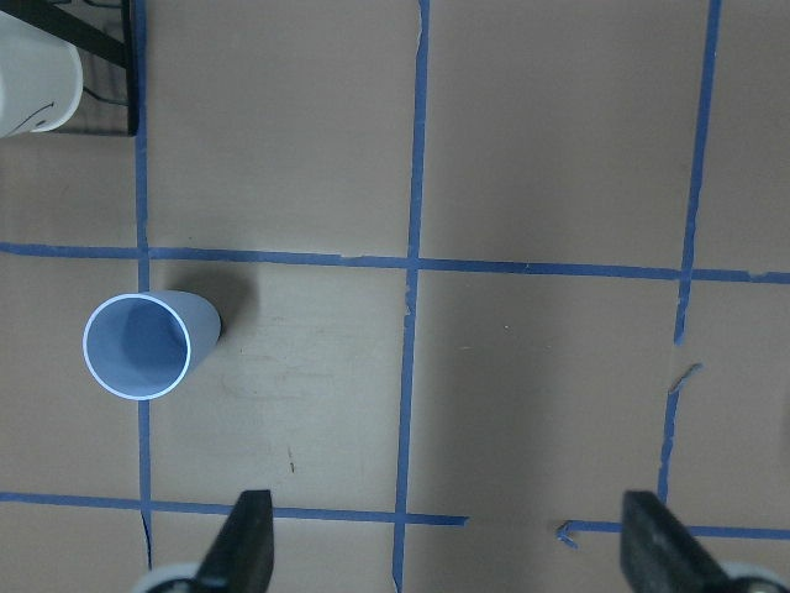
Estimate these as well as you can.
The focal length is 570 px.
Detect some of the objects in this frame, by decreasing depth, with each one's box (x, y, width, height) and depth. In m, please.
- light blue plastic cup: [83, 290, 138, 110], 0.477 m
- black metal frame: [0, 0, 139, 136], 0.380 m
- white cylindrical container: [0, 11, 83, 126], 0.378 m

